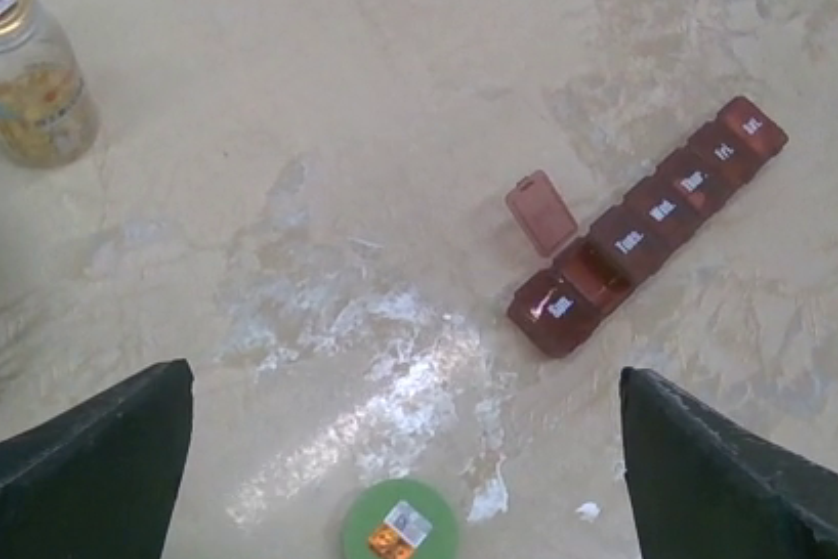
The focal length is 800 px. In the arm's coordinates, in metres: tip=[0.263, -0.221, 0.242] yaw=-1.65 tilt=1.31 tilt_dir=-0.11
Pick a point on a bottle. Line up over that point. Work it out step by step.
Bottle: pixel (13, 64)
Where the gripper would land: (353, 538)
Gap right in the image ≈ -0.155 m
Gap up in the image ≈ 0.177 m
Image right, in the arm's axes = (cos(yaw), sin(yaw)) = (cos(-1.65), sin(-1.65)) = (-0.079, -0.997)
Image up, in the arm's axes = (-sin(yaw), cos(yaw)) = (0.997, -0.079)
Move = gap right × image right + gap up × image up = -0.155 × (-0.079, -0.997) + 0.177 × (0.997, -0.079) = (0.189, 0.141) m
Goal = tip + move = (0.263, -0.221) + (0.189, 0.141) = (0.452, -0.080) m
Distance to move = √(0.189² + 0.141²) = 0.236 m
Lined up to begin with (within 0.02 m)? 0.236 ≥ 0.02, so no
